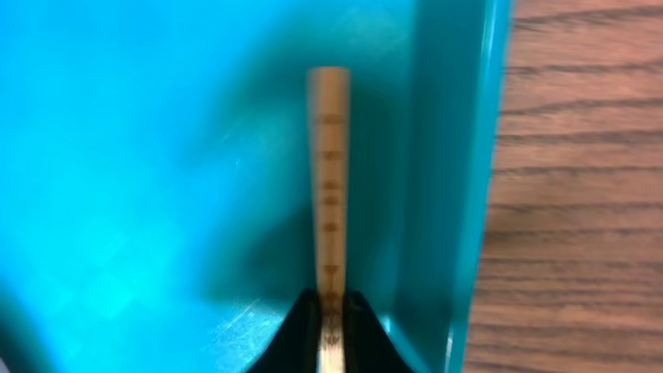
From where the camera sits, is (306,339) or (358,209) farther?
(358,209)

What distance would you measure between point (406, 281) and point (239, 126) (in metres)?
0.06

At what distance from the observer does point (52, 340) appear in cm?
10.4

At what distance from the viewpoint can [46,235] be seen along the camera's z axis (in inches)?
3.79

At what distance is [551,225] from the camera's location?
0.306ft

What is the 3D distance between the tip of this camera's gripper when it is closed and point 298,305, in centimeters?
1.5

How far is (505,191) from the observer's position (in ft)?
0.30

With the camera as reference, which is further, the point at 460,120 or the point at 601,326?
the point at 601,326

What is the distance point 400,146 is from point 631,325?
8.9 cm

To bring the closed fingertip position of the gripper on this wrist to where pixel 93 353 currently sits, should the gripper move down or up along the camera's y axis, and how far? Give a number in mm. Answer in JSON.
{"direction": "down", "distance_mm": 19}

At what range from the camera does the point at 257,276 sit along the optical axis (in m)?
0.10

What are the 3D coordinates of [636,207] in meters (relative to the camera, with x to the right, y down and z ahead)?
(0.084, 0.006, 0.091)

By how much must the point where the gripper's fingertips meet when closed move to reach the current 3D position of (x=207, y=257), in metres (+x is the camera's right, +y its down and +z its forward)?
(-0.035, -0.014, 0.001)

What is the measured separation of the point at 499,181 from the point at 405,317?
0.150 feet

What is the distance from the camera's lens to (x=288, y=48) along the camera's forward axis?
8.4cm

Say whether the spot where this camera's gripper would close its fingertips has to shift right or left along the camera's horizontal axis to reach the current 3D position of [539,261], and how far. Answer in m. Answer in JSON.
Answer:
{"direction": "right", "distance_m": 0.060}

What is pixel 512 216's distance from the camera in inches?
3.66

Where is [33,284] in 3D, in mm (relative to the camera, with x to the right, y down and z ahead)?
(-90, 29, 100)

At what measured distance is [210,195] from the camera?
92mm

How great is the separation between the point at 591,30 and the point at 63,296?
0.16 m

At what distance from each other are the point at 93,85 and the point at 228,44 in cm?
3.7

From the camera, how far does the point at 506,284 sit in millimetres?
98

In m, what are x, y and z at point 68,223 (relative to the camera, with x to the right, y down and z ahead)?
(-0.075, 0.010, 0.095)

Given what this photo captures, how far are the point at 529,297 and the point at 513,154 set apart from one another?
0.143 ft

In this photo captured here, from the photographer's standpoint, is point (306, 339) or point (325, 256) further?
point (325, 256)
